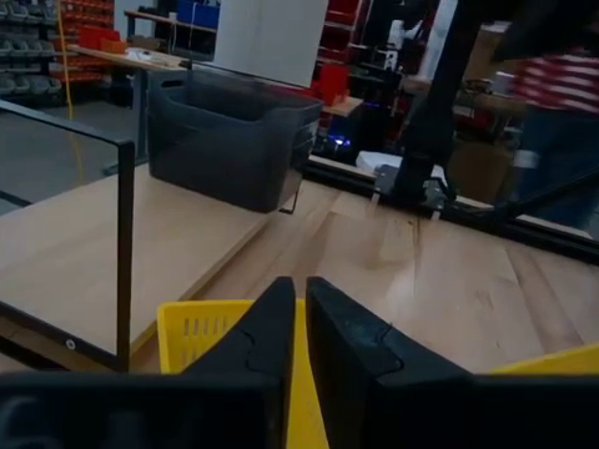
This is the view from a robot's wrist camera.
- estimated 3D distance, the point at column 181, row 76 to the shelf board at column 53, row 250: 333 millimetres
- farther item, the dark-grey basket at column 227, row 142 vs the shelf board at column 53, row 250: the dark-grey basket
- distance the dark-grey basket at column 227, row 142 to the point at column 345, row 251: 215 millimetres
- the point at column 252, row 207 → the point at column 316, row 417 length: 285 millimetres
- camera-to-point at column 90, row 34 distance: 2543 millimetres
